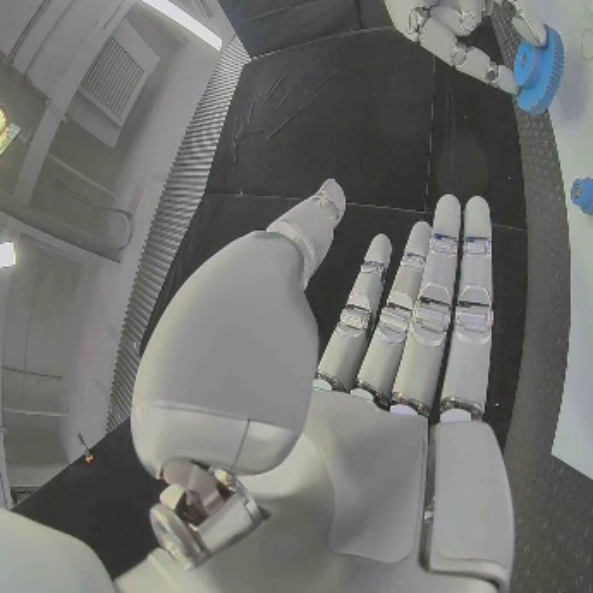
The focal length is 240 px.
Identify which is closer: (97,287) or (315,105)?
(315,105)

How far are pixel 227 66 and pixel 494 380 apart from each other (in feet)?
6.842

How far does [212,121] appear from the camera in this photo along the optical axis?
4.122 feet

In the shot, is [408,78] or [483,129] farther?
[408,78]

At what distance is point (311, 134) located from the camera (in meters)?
0.800

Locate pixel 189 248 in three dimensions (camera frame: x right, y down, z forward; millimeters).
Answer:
(-510, -173, 1029)

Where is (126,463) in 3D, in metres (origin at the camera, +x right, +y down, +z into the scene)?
(-0.591, 0.491, 0.628)

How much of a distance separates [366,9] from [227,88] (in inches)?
39.07

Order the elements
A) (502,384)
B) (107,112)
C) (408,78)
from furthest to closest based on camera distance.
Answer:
(107,112) → (408,78) → (502,384)

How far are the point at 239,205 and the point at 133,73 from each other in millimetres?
1654

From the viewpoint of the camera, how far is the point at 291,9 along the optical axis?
78.1 centimetres

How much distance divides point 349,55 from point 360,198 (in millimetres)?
610

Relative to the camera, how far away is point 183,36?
1.551 meters

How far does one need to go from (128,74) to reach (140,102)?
22.6 centimetres

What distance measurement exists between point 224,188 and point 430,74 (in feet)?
3.137

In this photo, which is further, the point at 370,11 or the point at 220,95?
the point at 220,95

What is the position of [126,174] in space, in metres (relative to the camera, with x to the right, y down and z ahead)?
(-1.321, -0.699, 1.393)

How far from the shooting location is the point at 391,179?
63.8 cm

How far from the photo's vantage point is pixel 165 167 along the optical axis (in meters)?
1.465

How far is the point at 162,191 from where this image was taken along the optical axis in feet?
4.539

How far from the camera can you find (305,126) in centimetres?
82.1

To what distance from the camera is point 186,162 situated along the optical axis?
4.249 feet

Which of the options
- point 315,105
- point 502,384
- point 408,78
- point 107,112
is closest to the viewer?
point 502,384
